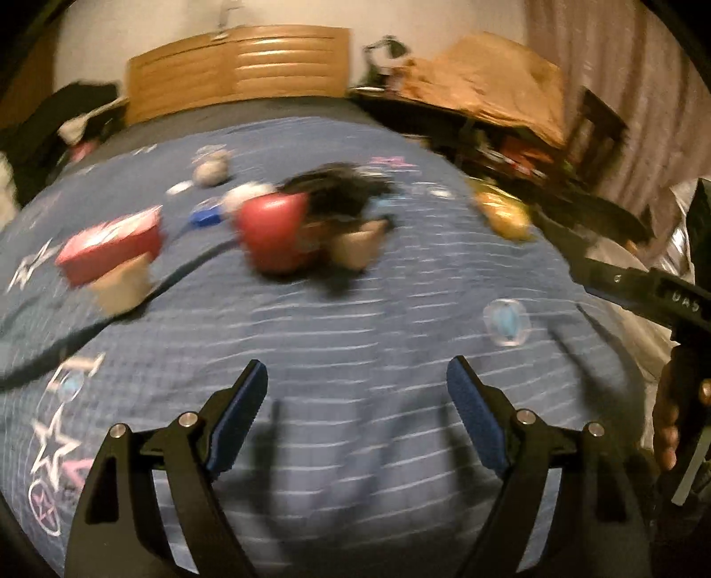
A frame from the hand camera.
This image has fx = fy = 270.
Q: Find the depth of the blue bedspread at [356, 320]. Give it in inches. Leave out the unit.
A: 7.5
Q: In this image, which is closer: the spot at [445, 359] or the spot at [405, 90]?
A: spot at [445, 359]
